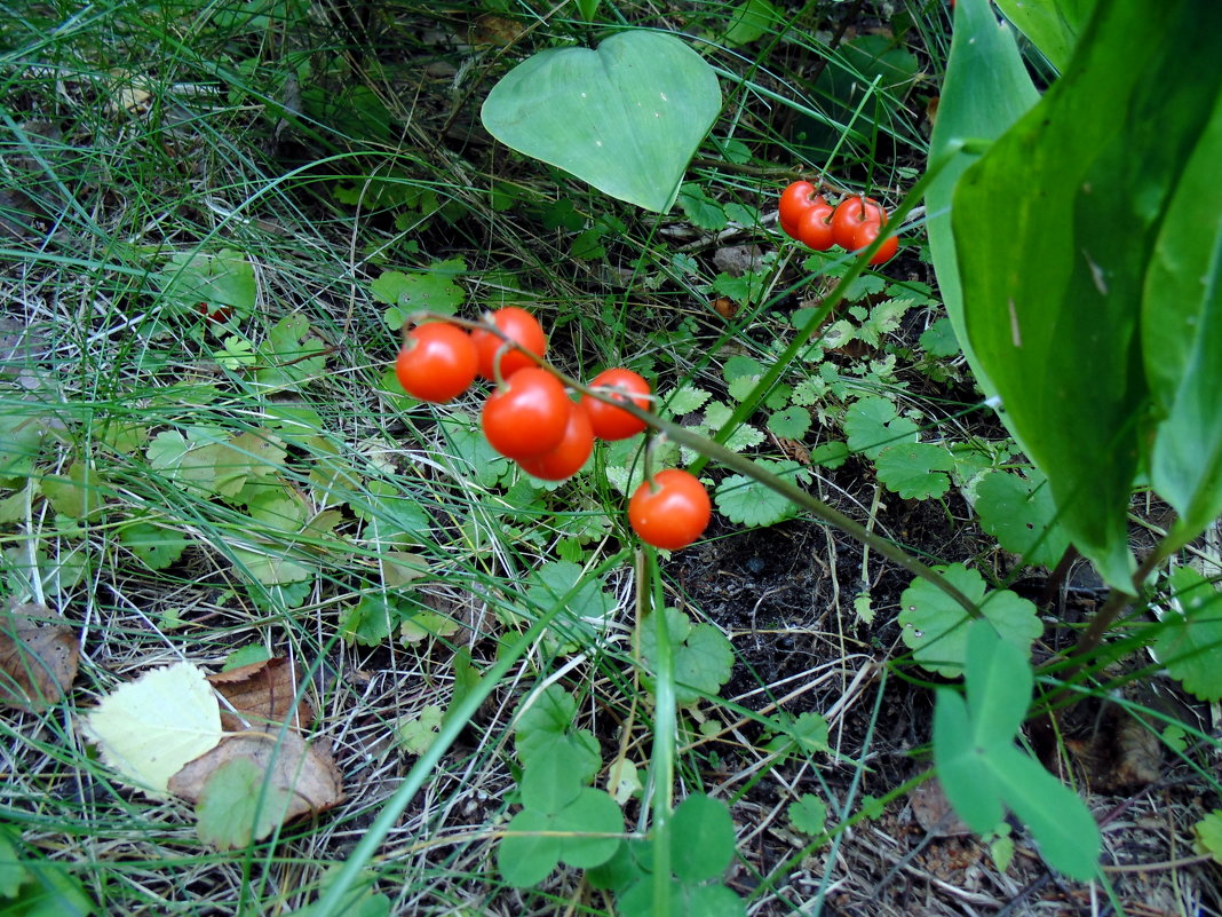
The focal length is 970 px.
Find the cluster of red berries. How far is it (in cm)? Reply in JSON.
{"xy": [549, 413], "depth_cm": 12.0}
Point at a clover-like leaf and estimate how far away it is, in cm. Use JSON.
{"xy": [1000, 760], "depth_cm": 12.5}
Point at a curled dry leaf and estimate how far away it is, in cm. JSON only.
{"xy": [272, 765], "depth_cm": 15.6}
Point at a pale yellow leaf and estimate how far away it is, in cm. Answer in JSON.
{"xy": [156, 725], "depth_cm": 17.1}
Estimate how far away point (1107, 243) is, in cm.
12.9
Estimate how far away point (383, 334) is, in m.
0.236
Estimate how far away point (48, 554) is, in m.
0.191
